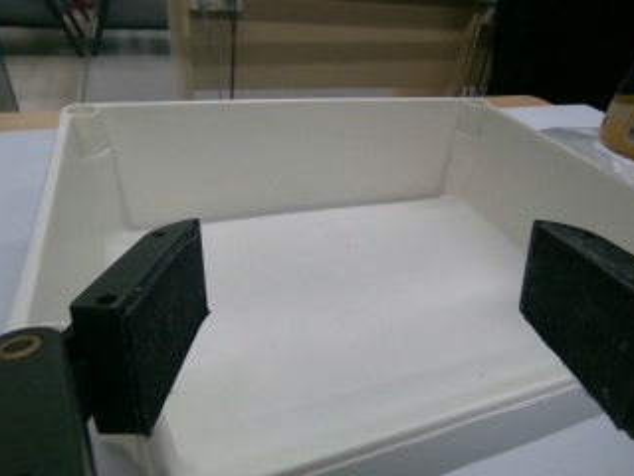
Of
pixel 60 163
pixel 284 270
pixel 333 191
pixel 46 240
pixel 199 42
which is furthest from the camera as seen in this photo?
pixel 199 42

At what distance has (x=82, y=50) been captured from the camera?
286.1cm

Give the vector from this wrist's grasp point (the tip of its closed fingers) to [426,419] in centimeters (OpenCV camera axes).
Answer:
(3.2, 6.9, 5.6)

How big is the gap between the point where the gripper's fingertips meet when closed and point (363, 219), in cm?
22.0

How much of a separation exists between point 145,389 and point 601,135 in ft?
0.96

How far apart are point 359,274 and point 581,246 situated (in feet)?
0.64

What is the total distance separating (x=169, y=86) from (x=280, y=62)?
1178 millimetres

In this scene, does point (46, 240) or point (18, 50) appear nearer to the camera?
point (46, 240)

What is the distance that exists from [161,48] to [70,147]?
328.0cm

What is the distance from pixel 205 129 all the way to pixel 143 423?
23.2cm

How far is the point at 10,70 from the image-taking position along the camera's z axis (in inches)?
98.78

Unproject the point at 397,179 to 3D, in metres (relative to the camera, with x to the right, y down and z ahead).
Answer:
(0.065, -0.047, 0.346)

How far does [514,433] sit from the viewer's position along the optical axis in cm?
19.1

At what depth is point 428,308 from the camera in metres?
0.26

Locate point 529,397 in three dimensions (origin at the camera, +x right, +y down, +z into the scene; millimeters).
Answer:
(91, 68, 182)

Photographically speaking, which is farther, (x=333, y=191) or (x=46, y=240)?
(x=333, y=191)

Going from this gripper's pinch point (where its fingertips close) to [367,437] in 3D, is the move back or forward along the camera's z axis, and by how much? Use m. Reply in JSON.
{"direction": "forward", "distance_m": 0.049}

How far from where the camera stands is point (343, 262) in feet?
0.94

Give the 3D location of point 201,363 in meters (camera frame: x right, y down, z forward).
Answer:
(-0.057, 0.062, 0.212)

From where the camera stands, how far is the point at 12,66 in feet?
8.44

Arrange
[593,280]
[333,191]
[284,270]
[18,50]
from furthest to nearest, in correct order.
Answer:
[18,50] → [333,191] → [284,270] → [593,280]

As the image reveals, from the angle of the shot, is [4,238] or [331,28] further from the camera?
[331,28]

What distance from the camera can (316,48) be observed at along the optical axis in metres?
1.60

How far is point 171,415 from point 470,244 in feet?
0.75

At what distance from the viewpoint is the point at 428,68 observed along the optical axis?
182.5 cm

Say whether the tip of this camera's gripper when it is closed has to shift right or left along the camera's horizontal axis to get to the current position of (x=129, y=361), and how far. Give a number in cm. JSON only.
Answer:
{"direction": "left", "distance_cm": 4.0}

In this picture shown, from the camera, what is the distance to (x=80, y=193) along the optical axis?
0.22 metres
